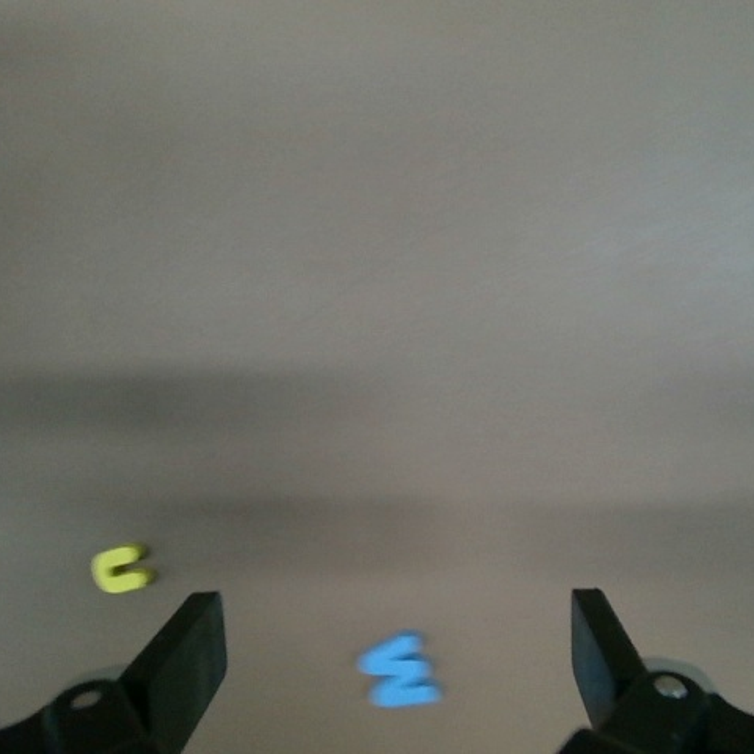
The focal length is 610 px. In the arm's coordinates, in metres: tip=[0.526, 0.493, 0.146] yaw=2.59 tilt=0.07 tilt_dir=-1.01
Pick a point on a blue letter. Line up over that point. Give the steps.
Blue letter: pixel (401, 671)
Spot straight below the gripper: (433, 468)
Gap right in the image ≈ -0.018 m
Gap up in the image ≈ -0.108 m
Image right, in the arm's axes = (cos(yaw), sin(yaw)) = (cos(2.59), sin(2.59)) = (-0.852, 0.524)
Image up, in the arm's axes = (-sin(yaw), cos(yaw)) = (-0.524, -0.852)
Move = gap right × image right + gap up × image up = -0.018 × (-0.852, 0.524) + (-0.108) × (-0.524, -0.852) = (0.072, 0.083) m
Goal = tip + move = (0.526, 0.493) + (0.072, 0.083) = (0.598, 0.576) m
Length of the move = √(0.072² + 0.083²) = 0.110 m
Lined up already (within 0.02 m)? 0.110 ≥ 0.02, so no
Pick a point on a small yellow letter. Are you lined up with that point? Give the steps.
Small yellow letter: pixel (121, 570)
Spot straight below the gripper: (433, 468)
Gap right in the image ≈ -0.170 m
Gap up in the image ≈ -0.056 m
Image right, in the arm's axes = (cos(yaw), sin(yaw)) = (cos(2.59), sin(2.59)) = (-0.852, 0.524)
Image up, in the arm's axes = (-sin(yaw), cos(yaw)) = (-0.524, -0.852)
Move = gap right × image right + gap up × image up = -0.170 × (-0.852, 0.524) + (-0.056) × (-0.524, -0.852) = (0.174, -0.041) m
Goal = tip + move = (0.526, 0.493) + (0.174, -0.041) = (0.700, 0.452) m
Length of the move = √(0.174² + (-0.041)²) = 0.179 m
Lined up (within 0.02 m)? 0.179 ≥ 0.02, so no
